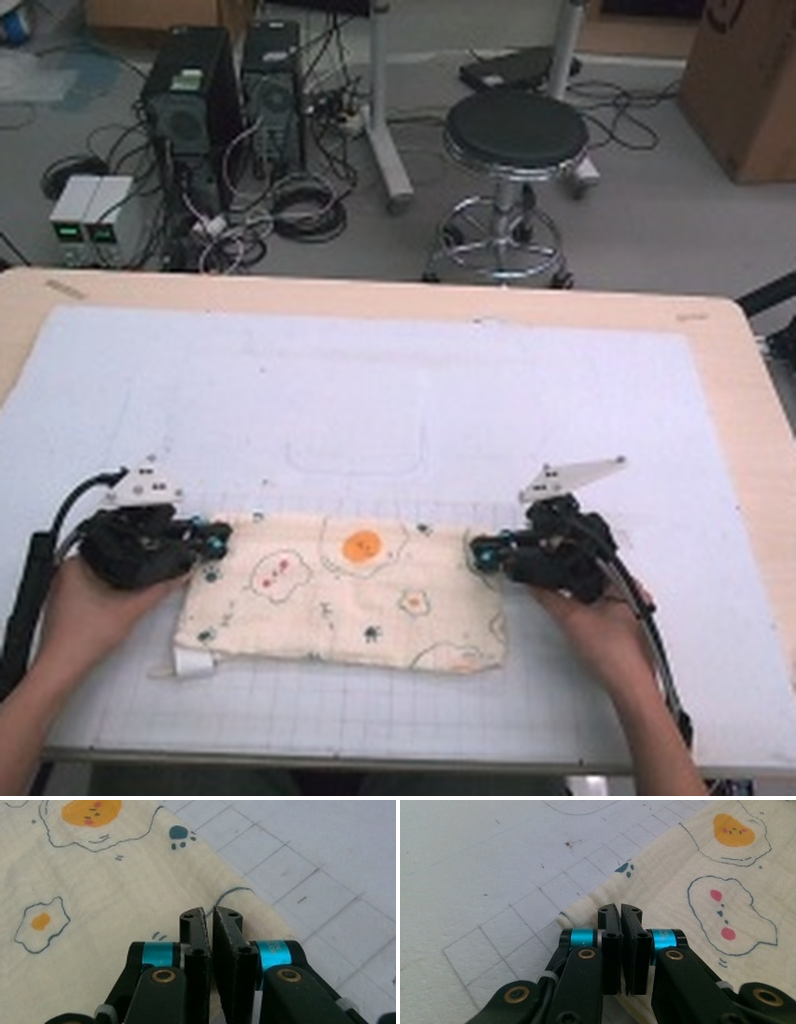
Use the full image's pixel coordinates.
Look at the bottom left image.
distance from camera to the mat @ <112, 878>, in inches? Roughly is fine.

roughly 6 inches

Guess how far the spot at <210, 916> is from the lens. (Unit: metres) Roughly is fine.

roughly 0.11 metres

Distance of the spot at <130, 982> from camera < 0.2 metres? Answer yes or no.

yes

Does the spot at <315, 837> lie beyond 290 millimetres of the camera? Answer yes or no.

no

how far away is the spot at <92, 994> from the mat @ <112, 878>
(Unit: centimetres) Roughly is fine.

roughly 6 centimetres

